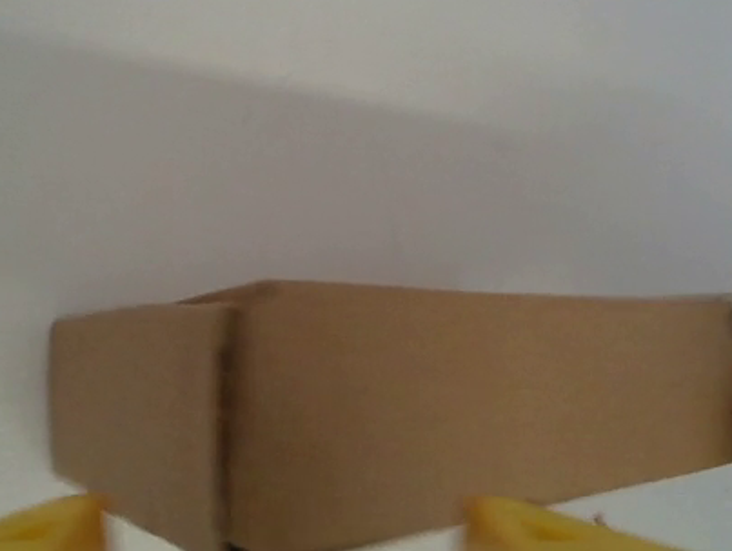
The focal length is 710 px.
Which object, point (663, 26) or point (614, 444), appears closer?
point (614, 444)

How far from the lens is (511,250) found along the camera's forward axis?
29.5 centimetres

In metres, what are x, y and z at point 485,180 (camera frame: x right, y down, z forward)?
(0.047, -0.038, 0.289)

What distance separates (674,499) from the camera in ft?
1.16

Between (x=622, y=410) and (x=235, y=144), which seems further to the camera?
(x=235, y=144)

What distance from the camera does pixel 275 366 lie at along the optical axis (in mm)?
115

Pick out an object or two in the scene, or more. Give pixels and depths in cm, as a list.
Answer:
- paper box (435,400): 13.6 cm

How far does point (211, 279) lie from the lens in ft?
0.69

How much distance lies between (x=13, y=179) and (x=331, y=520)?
12.3cm

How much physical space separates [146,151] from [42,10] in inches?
1.86

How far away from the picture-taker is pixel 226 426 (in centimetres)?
11.1

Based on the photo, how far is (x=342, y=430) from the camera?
0.12m

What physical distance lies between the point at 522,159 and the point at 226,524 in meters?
0.23

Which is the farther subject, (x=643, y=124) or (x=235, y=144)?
(x=643, y=124)

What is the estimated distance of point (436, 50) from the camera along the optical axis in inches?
10.93

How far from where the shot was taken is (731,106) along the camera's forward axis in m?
0.42

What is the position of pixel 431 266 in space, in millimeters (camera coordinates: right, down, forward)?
(23, -3, 267)
